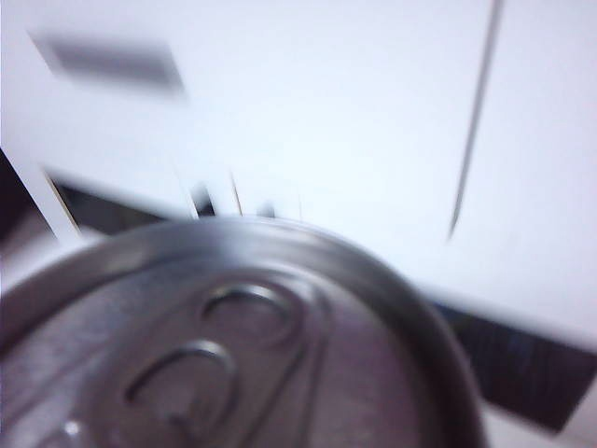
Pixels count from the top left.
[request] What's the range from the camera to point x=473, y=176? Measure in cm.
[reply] Maybe 27.9 cm.
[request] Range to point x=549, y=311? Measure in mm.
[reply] Point x=549, y=311 sits about 323 mm away.
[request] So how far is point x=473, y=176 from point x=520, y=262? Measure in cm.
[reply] Approximately 7.9 cm.
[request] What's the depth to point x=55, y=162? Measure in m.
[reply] It's about 0.547 m away.
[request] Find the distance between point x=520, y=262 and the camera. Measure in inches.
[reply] 12.1 in.
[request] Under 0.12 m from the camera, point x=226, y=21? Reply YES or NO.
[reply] NO.
